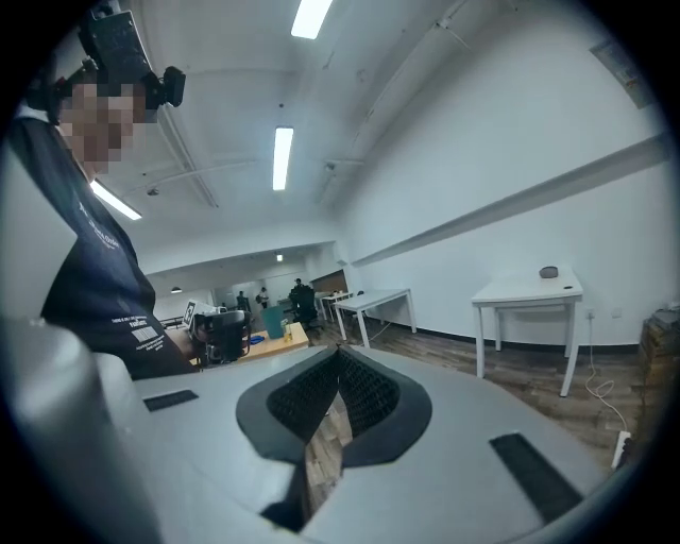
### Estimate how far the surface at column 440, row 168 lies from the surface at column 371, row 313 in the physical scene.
Roughly 339cm

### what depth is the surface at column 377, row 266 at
Roughly 332cm

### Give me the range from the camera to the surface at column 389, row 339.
Roughly 261cm

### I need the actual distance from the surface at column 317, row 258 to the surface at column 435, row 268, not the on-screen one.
Roughly 464cm

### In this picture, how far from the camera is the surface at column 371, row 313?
Roughly 395cm

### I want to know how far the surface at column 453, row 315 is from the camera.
Roughly 192cm

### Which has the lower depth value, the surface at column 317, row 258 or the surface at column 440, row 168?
The surface at column 440, row 168

